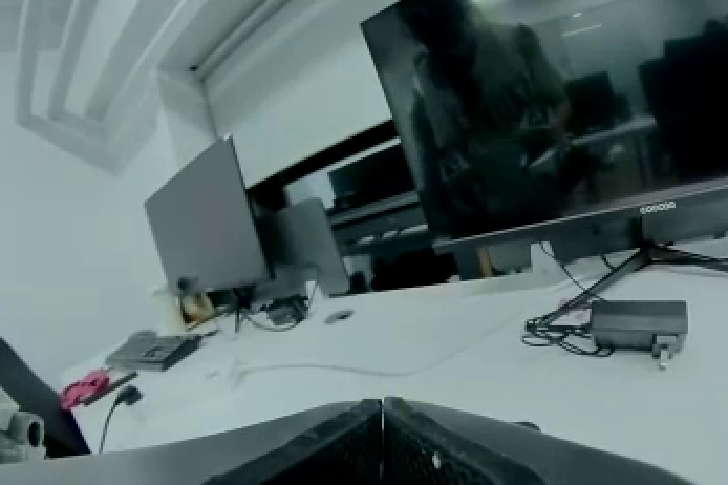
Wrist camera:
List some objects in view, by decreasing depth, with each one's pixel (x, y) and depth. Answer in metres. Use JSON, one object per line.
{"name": "gray monitor", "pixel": [202, 223], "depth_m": 0.795}
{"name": "gray monitor", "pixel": [298, 242], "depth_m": 0.766}
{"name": "black power adapter", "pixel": [659, 328], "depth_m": 0.213}

